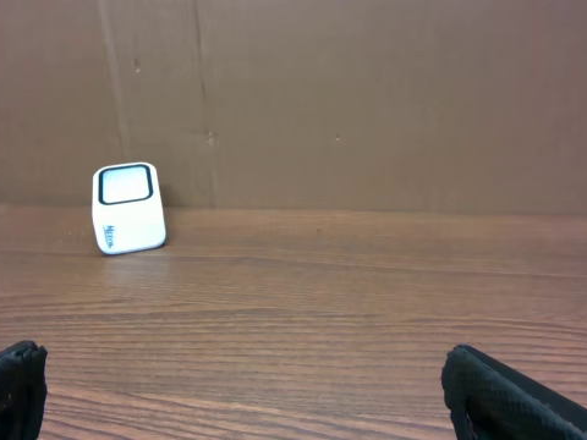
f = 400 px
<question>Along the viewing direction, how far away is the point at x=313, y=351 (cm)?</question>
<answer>35.7 cm.</answer>
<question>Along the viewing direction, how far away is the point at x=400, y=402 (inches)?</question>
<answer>12.2 in.</answer>
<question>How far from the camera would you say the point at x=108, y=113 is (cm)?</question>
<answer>60.4 cm.</answer>
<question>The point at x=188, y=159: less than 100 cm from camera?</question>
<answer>Yes.</answer>
